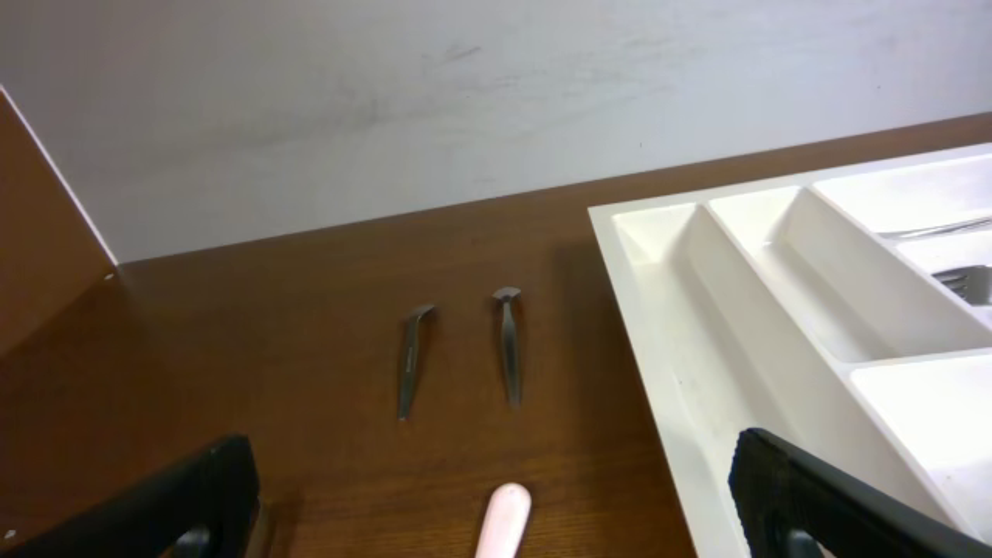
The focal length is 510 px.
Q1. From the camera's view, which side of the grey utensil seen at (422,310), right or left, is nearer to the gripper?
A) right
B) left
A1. A

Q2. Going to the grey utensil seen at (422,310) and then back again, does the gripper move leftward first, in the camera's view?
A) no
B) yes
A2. B

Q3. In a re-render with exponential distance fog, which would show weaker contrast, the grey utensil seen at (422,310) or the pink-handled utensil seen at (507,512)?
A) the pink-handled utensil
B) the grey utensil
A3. B

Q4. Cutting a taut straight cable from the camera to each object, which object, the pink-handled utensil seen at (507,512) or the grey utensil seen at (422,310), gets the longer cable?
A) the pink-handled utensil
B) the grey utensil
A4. B

